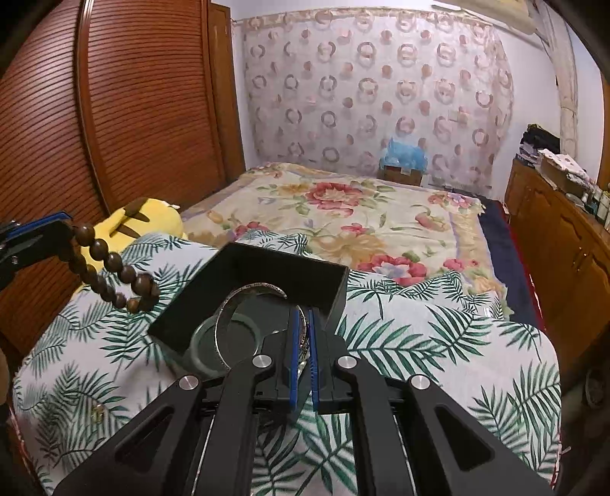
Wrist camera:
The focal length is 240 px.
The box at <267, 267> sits 0.229 m from the camera.
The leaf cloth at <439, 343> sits 0.184 m from the camera.
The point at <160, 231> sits 0.614 m from the camera.
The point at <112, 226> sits 0.516 m from the camera.
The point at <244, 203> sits 1.016 m from the camera.
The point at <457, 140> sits 1.386 m from the camera.
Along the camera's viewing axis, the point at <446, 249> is 0.724 m out.
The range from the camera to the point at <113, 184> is 0.644 m.
